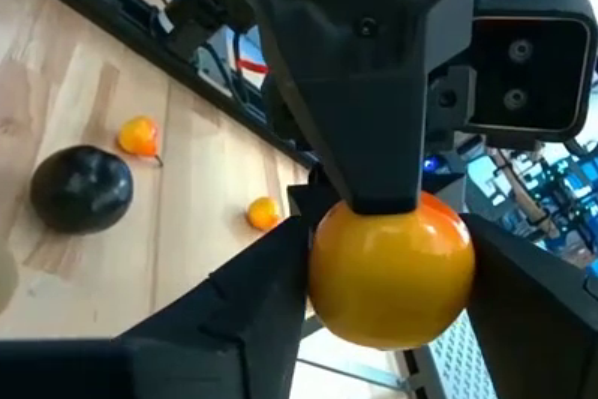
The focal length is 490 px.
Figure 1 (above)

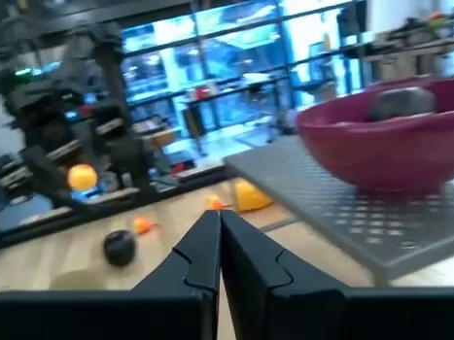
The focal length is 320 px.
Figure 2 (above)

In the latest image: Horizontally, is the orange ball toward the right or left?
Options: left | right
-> left
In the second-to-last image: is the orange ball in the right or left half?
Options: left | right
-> right
